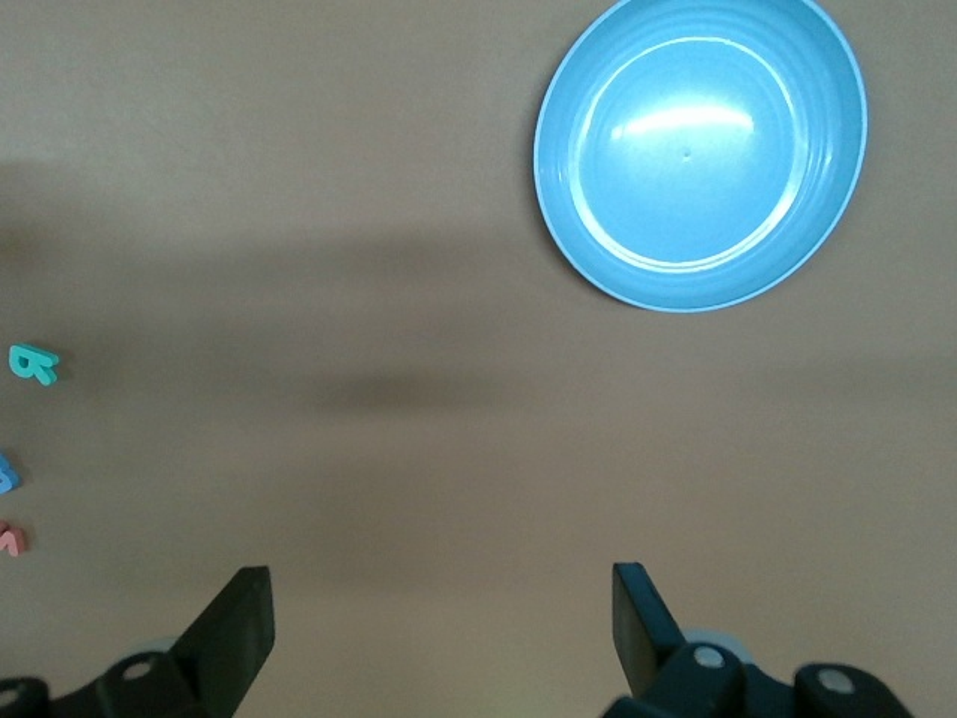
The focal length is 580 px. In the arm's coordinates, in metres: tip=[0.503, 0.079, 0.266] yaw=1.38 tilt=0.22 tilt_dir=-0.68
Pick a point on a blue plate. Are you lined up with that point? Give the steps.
Blue plate: pixel (703, 130)
Spot straight below the gripper: (501, 331)
Offset right in the picture ≈ 0.130 m
Offset up in the picture ≈ 0.134 m
Picture right, in the arm's axes = (cos(yaw), sin(yaw)) = (cos(1.38), sin(1.38)) = (0.190, 0.982)
Picture up, in the arm's axes = (-sin(yaw), cos(yaw)) = (-0.982, 0.190)
Move = offset right × picture right + offset up × picture up = 0.130 × (0.190, 0.982) + 0.134 × (-0.982, 0.190) = (-0.107, 0.153) m
Goal = tip + move = (0.503, 0.079) + (-0.107, 0.153) = (0.396, 0.232) m
Length of the move = √((-0.107)² + 0.153²) = 0.187 m
Lined up (within 0.02 m)? 0.187 ≥ 0.02, so no
